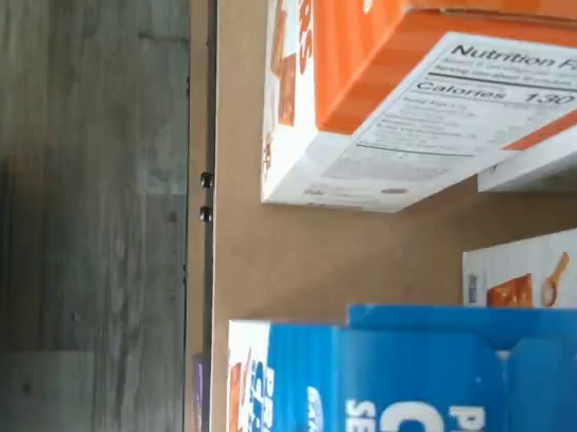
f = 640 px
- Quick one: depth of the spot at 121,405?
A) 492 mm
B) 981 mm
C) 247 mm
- B
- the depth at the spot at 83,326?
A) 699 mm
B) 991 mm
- B
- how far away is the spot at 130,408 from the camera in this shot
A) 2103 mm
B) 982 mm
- B
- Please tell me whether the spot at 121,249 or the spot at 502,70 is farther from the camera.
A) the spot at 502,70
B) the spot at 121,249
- B
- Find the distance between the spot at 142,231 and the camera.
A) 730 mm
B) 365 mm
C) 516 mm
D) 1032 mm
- D
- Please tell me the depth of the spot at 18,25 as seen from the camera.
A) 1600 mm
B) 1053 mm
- B
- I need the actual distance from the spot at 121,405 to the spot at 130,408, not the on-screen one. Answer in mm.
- 15 mm
